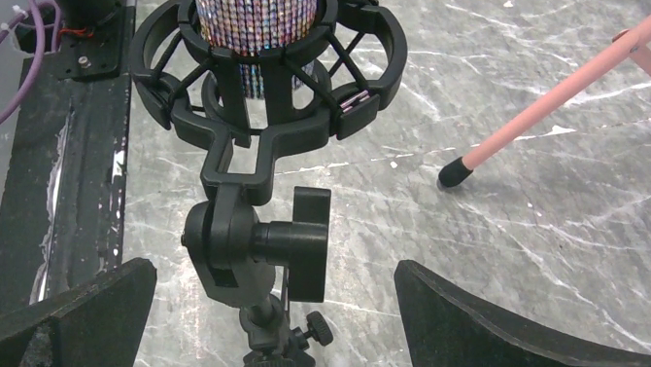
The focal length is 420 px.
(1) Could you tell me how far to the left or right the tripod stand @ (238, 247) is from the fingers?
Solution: 0.6 cm left
